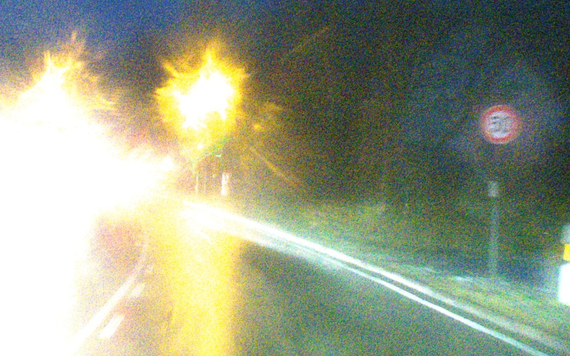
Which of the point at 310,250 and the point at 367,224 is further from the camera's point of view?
the point at 367,224

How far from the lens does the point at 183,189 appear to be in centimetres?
7113

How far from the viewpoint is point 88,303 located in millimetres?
10499

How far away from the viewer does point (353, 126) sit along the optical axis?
28.6 m

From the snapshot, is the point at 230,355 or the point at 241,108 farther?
the point at 241,108

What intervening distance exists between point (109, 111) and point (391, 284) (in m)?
45.6

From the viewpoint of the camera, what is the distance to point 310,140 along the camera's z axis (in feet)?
97.9

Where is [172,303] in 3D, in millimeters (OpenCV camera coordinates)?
(-1495, 1588, 10667)

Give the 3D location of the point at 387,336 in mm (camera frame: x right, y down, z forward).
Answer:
(1076, 1587, 8481)

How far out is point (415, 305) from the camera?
10.5 meters

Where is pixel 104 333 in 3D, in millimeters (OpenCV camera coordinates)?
(-1900, 1558, 8464)

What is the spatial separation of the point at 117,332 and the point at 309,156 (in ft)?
72.5

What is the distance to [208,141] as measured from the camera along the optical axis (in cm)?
7136

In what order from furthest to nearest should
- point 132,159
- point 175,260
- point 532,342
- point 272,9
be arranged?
1. point 132,159
2. point 272,9
3. point 175,260
4. point 532,342

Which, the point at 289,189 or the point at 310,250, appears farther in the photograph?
the point at 289,189

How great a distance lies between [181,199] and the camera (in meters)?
71.1

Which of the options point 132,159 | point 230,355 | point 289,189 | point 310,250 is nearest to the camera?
point 230,355

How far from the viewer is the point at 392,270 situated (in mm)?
14277

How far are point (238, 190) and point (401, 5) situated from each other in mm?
19023

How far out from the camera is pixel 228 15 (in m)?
23.9

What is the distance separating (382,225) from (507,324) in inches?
667

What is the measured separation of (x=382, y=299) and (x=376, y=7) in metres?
11.9

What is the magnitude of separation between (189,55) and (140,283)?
14367 mm
